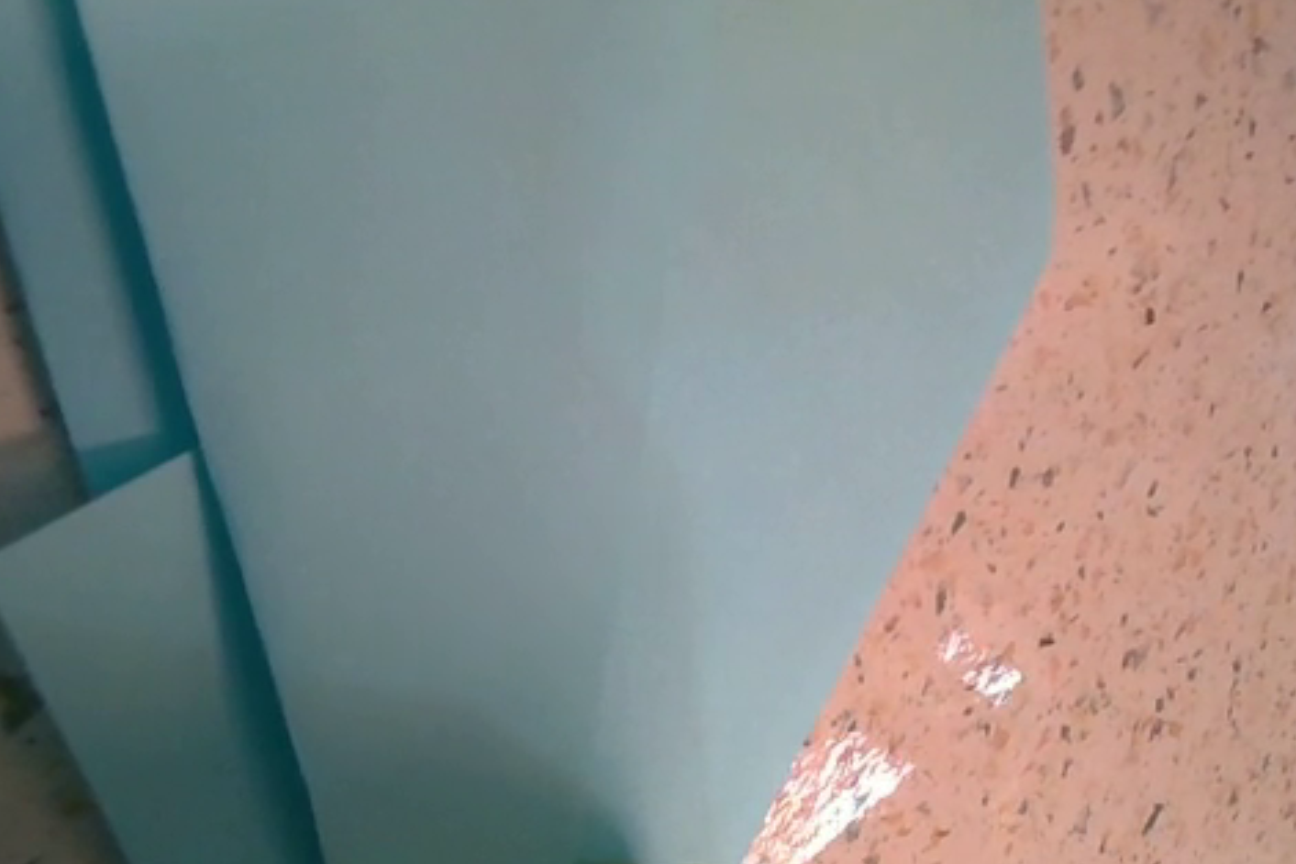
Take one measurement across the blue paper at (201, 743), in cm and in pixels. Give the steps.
True span ≈ 1.1 cm
Edge pixels: (100, 796), (273, 707)
Apparent span = √((273 − 100)² + (796 − 707)²) = 195 px
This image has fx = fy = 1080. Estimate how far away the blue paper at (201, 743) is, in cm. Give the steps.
Distance = focal length × true span ÷ apparent span = 1080 × 1.1 ÷ 195 = 6.1 cm
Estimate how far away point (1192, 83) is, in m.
0.124
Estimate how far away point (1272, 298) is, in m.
0.145
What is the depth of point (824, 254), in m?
0.094
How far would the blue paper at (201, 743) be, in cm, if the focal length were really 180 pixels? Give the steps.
Distance = focal length × true span ÷ apparent span = 180 × 1.1 ÷ 195 = 1.0 cm
